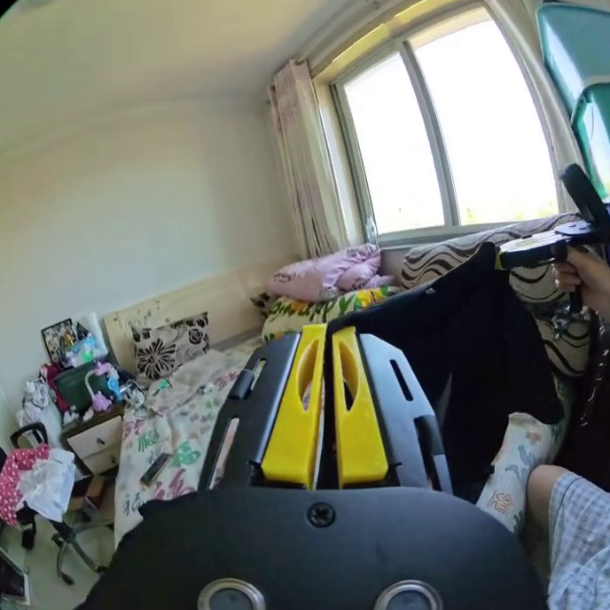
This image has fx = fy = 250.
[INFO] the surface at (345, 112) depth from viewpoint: 220 cm
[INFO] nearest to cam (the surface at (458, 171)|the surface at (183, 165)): the surface at (458, 171)
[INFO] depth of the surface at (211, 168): 245 cm
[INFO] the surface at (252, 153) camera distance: 266 cm
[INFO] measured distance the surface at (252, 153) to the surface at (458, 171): 226 cm
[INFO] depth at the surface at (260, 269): 276 cm
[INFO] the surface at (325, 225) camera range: 236 cm
